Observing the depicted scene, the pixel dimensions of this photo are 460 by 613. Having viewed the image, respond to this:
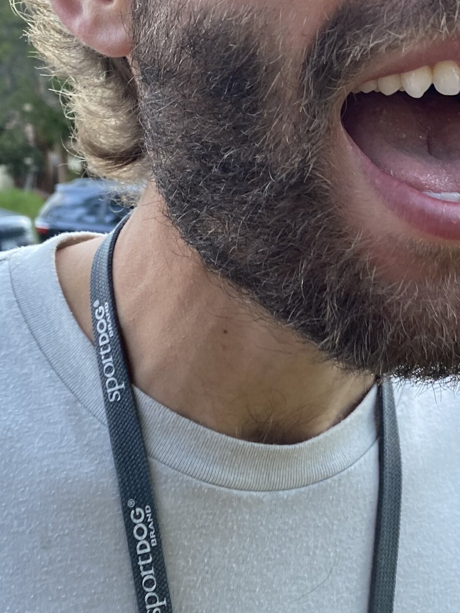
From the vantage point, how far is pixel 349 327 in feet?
4.67

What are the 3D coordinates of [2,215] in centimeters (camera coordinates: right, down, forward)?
(-401, -163, 1774)

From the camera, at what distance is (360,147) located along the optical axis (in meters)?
1.47

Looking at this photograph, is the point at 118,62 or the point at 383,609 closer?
the point at 383,609

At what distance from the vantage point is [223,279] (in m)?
1.58

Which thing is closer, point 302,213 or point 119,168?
point 302,213

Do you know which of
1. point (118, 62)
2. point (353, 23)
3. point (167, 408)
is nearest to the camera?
point (353, 23)

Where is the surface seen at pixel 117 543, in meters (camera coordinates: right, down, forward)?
(-0.16, 0.35, 1.49)

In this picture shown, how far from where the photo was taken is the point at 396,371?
1452mm

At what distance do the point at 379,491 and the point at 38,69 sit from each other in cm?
211

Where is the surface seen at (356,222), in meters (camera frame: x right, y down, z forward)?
(0.18, -0.12, 1.39)

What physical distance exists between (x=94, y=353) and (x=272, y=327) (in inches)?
11.4

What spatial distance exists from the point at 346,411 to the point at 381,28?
70 centimetres

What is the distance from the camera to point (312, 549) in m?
1.59

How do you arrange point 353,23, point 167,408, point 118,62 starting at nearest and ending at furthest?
point 353,23
point 167,408
point 118,62

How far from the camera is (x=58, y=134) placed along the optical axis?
95.1 ft

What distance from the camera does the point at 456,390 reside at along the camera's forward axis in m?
1.95

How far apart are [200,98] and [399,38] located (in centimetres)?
34

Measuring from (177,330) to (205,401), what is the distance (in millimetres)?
126

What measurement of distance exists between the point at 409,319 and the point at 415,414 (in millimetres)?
512

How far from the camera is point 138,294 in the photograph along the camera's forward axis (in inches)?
67.4

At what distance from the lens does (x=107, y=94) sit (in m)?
2.29
